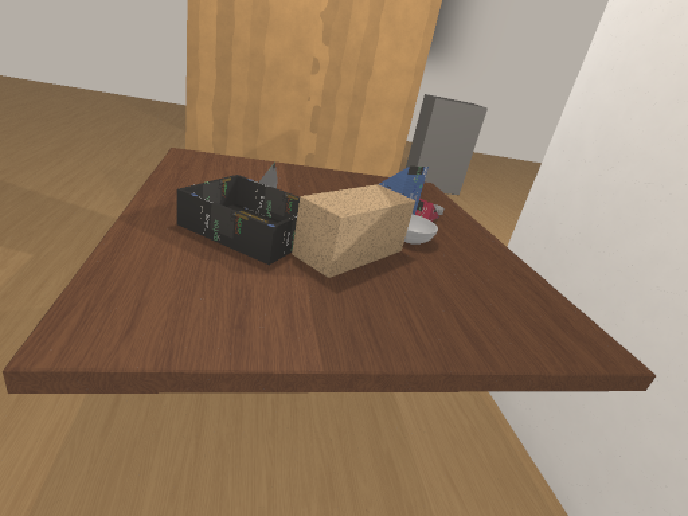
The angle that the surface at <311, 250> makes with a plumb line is 0°.
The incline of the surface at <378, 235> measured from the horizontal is 90°.
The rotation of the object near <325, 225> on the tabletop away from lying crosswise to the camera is 47°.
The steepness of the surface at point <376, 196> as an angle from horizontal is 0°.
